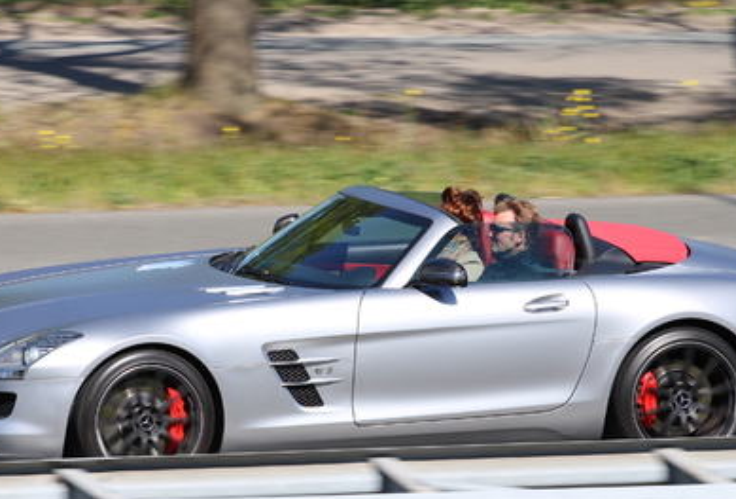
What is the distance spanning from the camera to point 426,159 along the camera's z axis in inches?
1377

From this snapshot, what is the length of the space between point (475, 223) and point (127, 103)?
77.2 feet

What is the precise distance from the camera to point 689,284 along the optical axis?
15831 millimetres

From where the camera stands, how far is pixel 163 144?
36678 millimetres

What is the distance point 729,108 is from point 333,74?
6.62m

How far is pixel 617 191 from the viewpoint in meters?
32.7

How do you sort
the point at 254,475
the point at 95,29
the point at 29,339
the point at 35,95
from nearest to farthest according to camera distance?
1. the point at 254,475
2. the point at 29,339
3. the point at 35,95
4. the point at 95,29

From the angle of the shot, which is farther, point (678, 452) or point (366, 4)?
point (366, 4)

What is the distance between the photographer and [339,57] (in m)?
50.5

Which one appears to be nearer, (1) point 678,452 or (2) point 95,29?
(1) point 678,452

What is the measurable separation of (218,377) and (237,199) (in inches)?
671

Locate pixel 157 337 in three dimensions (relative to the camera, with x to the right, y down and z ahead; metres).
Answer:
(-0.91, 0.38, 14.39)

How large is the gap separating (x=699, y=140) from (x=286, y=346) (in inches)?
928

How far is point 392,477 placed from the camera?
34.4ft

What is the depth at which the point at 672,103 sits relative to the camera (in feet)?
142

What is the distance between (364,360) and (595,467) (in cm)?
409

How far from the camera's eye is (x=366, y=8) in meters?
61.8

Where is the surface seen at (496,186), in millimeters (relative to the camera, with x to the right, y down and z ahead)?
(1274, -627, 32956)

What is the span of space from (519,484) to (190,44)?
28.9 meters

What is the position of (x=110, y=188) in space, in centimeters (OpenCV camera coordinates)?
(-248, -59, 3204)

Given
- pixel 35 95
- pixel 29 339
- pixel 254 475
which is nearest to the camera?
pixel 254 475

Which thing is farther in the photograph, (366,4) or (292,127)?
(366,4)

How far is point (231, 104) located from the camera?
38.7 m
